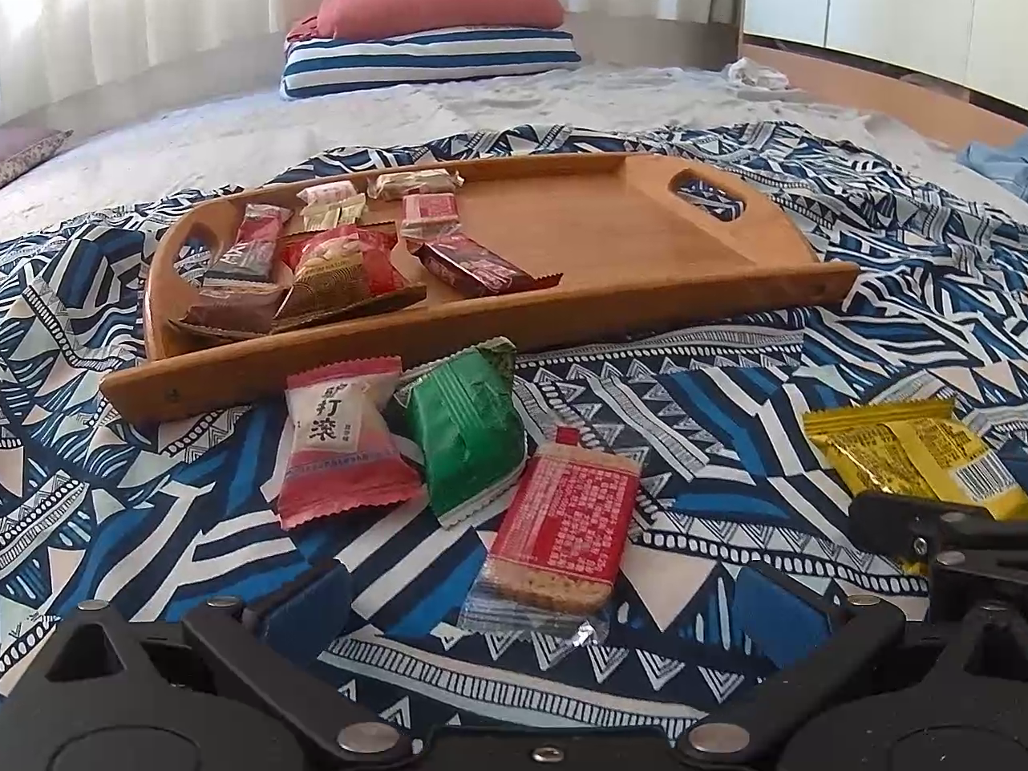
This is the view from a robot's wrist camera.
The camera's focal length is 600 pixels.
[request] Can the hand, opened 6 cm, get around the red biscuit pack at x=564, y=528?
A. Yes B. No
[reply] A
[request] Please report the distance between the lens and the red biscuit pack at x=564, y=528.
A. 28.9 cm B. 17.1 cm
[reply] B
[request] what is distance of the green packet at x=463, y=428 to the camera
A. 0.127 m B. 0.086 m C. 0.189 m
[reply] C
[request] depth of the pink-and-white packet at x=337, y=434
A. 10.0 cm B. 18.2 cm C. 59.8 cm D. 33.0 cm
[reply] B
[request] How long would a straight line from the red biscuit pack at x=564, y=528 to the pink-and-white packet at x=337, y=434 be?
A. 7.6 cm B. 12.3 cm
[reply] A
